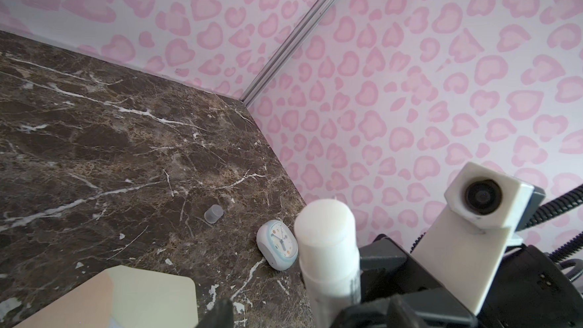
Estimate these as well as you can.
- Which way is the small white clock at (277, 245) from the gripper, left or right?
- left
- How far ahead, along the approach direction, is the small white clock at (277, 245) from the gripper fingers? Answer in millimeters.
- 305 mm
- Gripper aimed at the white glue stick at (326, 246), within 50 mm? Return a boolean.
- true
